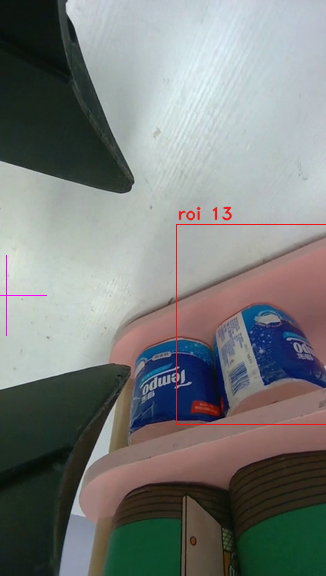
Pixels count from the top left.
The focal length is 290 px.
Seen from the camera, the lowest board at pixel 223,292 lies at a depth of 34 cm.
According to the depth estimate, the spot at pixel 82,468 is 9 cm from the camera.
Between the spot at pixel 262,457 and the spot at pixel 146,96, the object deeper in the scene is the spot at pixel 146,96.
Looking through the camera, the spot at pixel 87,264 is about 35 cm away.
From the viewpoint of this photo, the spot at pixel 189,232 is 33 cm away.
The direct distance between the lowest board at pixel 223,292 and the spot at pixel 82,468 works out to 27 cm.
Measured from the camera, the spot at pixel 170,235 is 33 cm away.
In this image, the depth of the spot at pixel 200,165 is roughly 29 cm.
